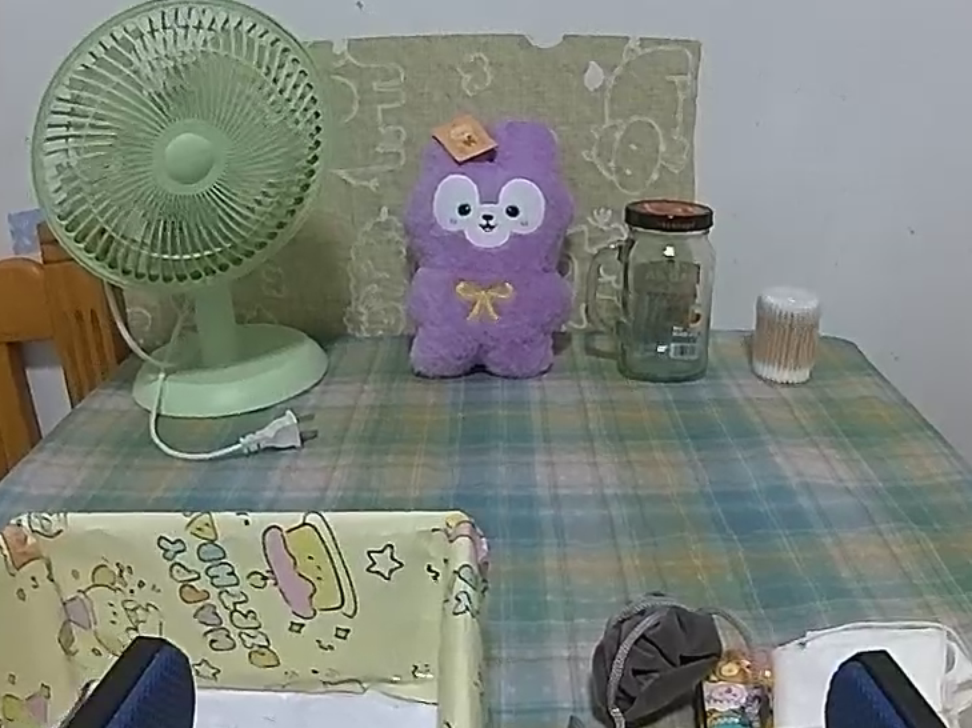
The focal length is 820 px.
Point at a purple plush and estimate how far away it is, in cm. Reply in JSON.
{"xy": [484, 222], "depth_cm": 65.8}
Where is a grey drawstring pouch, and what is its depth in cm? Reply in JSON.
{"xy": [655, 655], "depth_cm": 32.1}
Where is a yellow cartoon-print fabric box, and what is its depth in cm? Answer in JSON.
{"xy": [359, 607], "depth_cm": 31.7}
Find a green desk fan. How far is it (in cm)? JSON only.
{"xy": [180, 126], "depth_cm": 49.9}
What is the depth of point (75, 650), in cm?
32.1
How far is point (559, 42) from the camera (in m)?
0.68
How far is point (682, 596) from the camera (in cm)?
41.6
